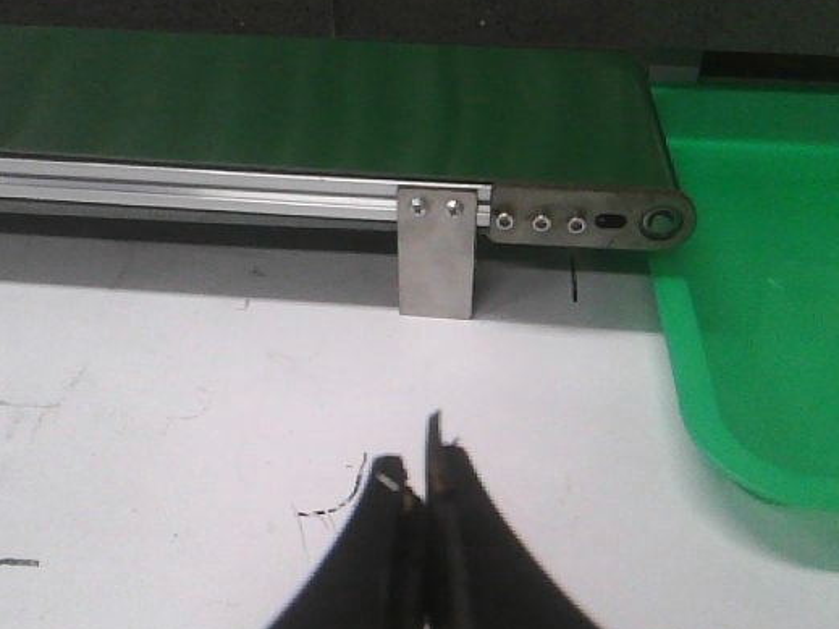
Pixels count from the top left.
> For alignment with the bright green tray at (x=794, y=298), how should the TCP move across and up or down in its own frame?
0.176 m to the right, then 0.062 m down
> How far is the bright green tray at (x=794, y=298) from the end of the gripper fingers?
0.315 m
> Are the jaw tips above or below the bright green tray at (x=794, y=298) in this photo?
below
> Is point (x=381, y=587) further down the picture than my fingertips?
yes
